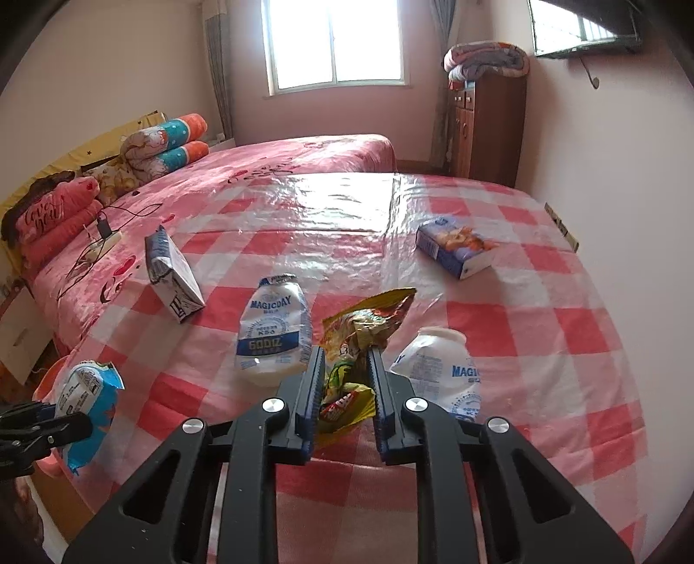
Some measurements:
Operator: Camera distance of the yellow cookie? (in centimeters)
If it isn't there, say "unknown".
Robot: unknown
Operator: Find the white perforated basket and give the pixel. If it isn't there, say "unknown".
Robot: unknown
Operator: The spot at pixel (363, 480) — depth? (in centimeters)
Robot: 12.2 cm
